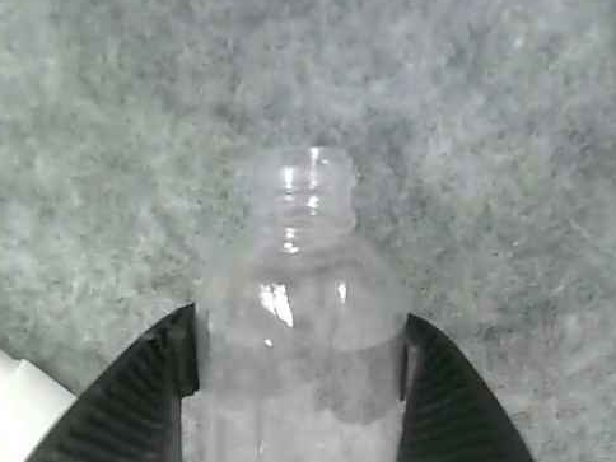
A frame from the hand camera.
The estimated depth of the surface at (x=68, y=229) from the camera is 13.3 cm.
Looking through the camera, the surface at (x=554, y=70) is about 12.7 cm away.
The estimated depth of the surface at (x=579, y=393) from the camera is 15.5 cm.
The range from the camera to the surface at (x=38, y=279) is 13.6 cm.
The z-distance from the camera to the surface at (x=54, y=125) is 12.6 cm.
